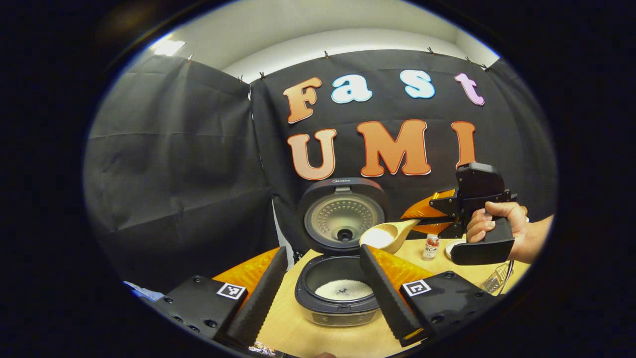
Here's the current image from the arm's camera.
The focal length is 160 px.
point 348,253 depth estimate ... 16 in
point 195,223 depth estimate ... 20 in
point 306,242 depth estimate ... 16 in
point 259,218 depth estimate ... 37 in
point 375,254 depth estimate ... 5 in
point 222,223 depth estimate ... 26 in
